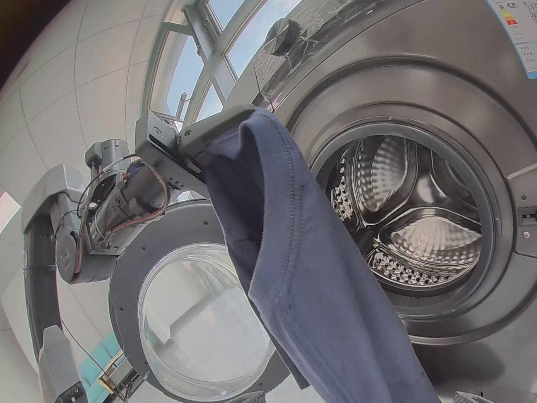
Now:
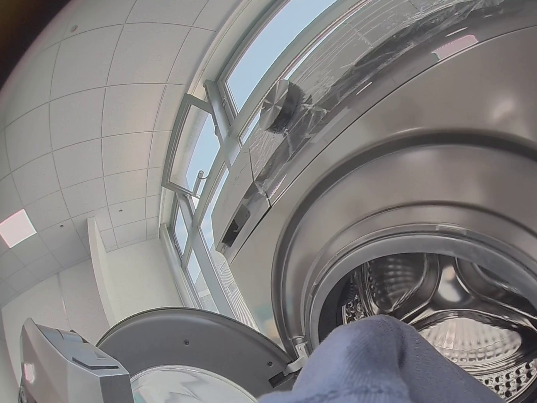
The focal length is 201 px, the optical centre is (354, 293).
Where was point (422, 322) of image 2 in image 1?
[402, 220]
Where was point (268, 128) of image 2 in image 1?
[273, 52]
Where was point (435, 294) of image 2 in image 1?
[413, 193]
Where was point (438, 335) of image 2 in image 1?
[416, 233]
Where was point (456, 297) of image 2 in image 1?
[432, 198]
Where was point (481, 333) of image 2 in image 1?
[451, 232]
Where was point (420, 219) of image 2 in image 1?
[382, 114]
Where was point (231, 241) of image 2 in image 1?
hidden
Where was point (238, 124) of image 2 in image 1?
[222, 41]
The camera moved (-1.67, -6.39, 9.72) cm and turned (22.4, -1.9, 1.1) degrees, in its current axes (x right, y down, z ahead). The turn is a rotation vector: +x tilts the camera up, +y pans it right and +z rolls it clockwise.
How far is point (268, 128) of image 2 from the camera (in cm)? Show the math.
In image 1: (273, 52)
Lens distortion: too large to triangulate
Depth by eye ≈ 15.9 cm
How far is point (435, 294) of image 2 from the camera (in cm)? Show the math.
In image 1: (413, 193)
Lens distortion: too large to triangulate
Depth by eye ≈ 45.1 cm
